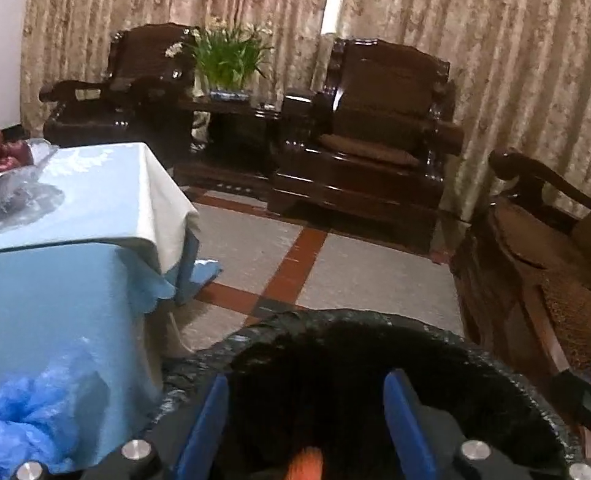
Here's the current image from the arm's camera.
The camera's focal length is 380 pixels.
Question: Ranking the black-lined bin near 468,386 and the blue plastic bag near 28,419 by distance from the camera, which comes out farther?
Answer: the black-lined bin

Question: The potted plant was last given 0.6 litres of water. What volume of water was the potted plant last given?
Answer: 0.6 litres

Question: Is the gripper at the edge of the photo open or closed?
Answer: The gripper is open.

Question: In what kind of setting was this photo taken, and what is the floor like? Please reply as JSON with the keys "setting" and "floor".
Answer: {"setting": "indoor room", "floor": "light tiles with reddish-brown bands"}

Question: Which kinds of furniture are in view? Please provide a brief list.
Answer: Wooden armchairs, a side table, a cloth-covered table

